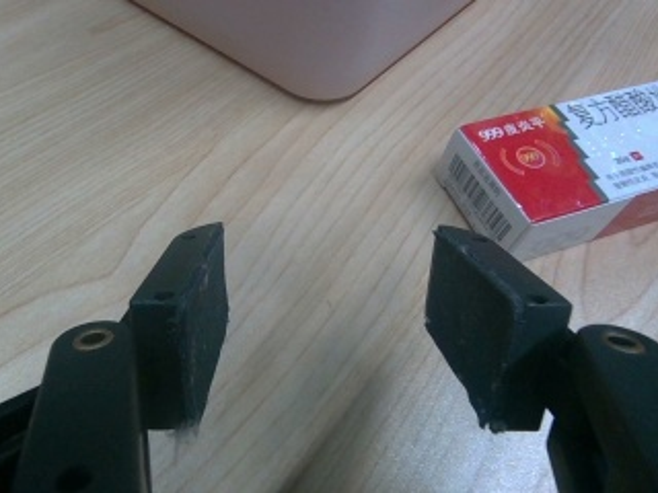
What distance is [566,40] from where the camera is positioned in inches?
8.59

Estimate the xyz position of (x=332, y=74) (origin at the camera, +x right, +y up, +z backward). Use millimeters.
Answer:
(1, 63, -165)

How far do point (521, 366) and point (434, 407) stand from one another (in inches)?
1.90

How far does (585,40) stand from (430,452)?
0.206 meters

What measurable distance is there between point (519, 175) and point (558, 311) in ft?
0.231

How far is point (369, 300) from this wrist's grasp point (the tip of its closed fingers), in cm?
2.4

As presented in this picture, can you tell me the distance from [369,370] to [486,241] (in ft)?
0.160

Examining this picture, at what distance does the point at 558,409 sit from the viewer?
0.241ft

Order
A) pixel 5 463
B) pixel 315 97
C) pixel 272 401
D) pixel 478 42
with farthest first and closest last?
pixel 478 42
pixel 315 97
pixel 272 401
pixel 5 463

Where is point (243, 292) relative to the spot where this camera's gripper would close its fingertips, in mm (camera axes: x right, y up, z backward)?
(-24, -6, -16)

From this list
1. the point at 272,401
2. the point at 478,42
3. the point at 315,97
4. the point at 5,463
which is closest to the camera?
the point at 5,463

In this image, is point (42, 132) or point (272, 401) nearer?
point (272, 401)

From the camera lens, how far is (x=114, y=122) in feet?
0.532

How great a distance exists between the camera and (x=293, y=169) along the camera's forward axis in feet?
0.518

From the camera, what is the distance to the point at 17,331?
116mm

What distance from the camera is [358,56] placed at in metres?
0.162

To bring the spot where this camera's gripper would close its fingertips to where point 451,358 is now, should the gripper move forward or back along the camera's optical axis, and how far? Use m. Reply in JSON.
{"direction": "back", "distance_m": 0.021}

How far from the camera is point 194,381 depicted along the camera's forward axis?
0.075 metres

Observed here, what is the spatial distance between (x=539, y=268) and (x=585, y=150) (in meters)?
0.038

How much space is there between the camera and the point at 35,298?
0.122 meters

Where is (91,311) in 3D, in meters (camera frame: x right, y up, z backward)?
(-0.068, -0.019, -0.122)

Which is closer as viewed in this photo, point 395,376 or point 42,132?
point 395,376

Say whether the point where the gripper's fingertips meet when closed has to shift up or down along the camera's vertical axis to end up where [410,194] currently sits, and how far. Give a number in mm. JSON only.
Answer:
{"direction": "up", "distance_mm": 26}

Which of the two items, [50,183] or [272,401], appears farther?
[50,183]

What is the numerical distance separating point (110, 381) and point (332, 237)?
0.309 ft

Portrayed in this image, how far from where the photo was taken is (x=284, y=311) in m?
0.129

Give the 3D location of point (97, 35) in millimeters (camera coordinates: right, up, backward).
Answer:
(-103, 94, -190)
